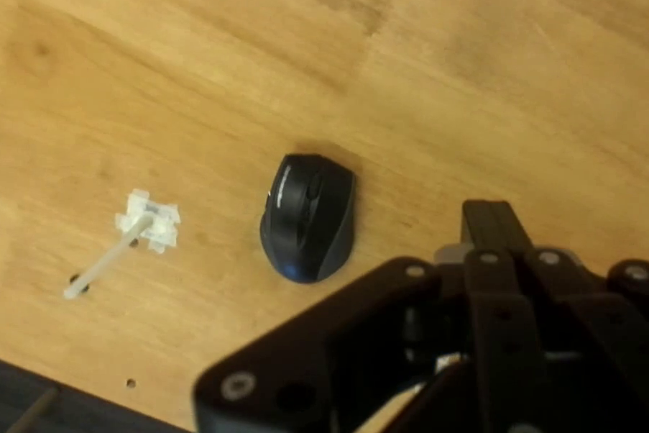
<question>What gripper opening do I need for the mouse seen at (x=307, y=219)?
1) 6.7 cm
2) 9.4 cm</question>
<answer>1</answer>
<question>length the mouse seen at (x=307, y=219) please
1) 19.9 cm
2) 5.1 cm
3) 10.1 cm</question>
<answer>3</answer>
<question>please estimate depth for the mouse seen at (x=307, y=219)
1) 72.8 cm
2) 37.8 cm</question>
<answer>2</answer>
